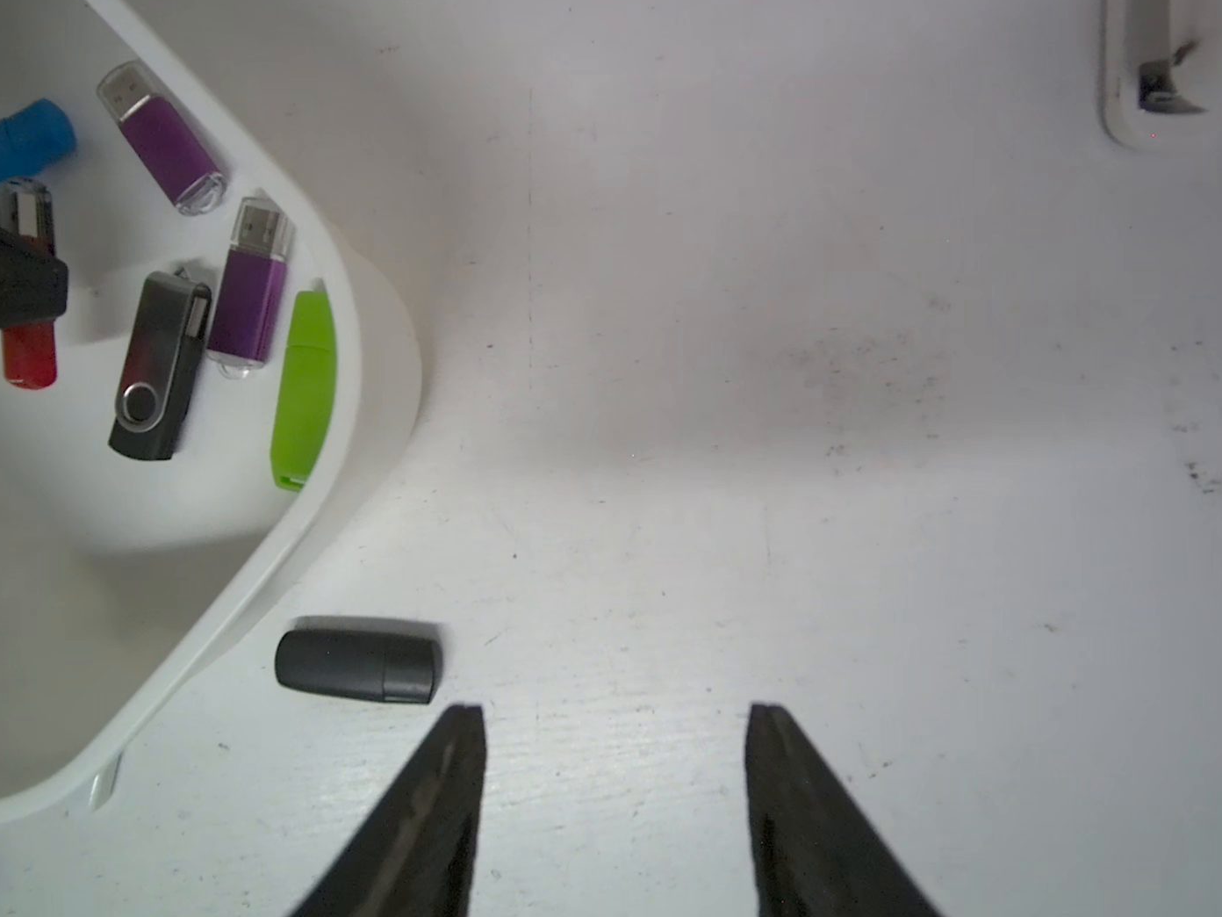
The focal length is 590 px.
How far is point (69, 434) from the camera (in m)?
0.199
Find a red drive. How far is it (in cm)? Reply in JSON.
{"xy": [16, 205], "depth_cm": 17.7}
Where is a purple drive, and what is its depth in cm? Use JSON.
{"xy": [156, 132], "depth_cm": 19.1}
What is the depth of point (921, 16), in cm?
17.9
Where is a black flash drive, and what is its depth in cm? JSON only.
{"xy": [168, 333], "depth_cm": 18.6}
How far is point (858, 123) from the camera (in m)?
0.180
